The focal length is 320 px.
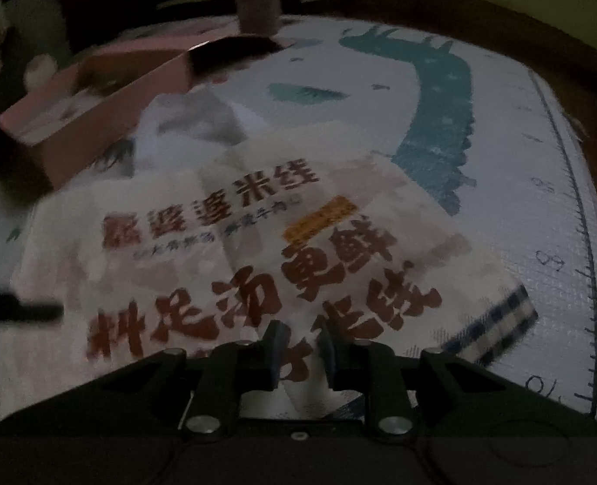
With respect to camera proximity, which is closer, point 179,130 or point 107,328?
point 107,328

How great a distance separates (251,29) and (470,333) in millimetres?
667

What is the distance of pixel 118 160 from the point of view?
0.962 feet

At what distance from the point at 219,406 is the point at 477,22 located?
147.2 centimetres

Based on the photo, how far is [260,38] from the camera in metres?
0.46

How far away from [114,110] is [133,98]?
0.03 metres

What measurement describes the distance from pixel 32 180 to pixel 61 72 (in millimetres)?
350

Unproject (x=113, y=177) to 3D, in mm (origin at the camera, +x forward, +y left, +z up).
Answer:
(274, 180, 65)

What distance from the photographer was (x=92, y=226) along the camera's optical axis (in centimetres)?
23.2

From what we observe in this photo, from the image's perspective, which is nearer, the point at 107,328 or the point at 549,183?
the point at 107,328

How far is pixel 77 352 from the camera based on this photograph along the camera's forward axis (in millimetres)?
161

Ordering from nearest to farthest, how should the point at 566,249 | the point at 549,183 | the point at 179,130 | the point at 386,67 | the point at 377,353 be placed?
the point at 377,353
the point at 566,249
the point at 549,183
the point at 179,130
the point at 386,67

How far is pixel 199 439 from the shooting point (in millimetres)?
50

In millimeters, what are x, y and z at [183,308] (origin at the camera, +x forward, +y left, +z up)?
(174, 66, -37)

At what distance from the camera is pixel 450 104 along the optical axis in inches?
13.34

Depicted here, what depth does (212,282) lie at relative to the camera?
0.604 feet

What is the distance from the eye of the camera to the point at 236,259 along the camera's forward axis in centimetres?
19.4

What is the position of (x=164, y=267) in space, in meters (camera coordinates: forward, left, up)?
(0.197, 0.087, -0.015)

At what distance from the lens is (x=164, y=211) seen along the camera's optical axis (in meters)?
0.23

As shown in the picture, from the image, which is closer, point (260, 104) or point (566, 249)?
point (566, 249)

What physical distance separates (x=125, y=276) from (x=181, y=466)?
0.18 metres

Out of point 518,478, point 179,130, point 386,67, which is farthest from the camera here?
point 386,67

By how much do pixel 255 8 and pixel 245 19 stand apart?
0.110ft
